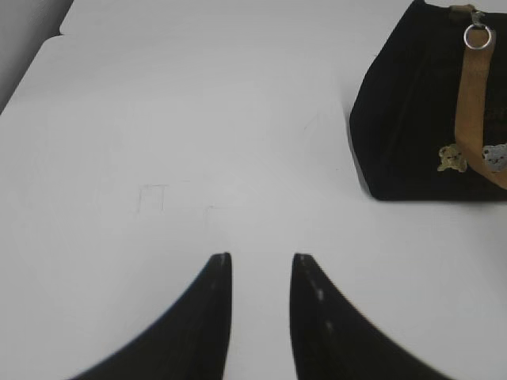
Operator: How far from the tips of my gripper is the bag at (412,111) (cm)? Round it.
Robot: 33 cm
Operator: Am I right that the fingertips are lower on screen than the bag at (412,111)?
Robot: yes
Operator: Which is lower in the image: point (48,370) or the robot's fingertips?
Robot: point (48,370)
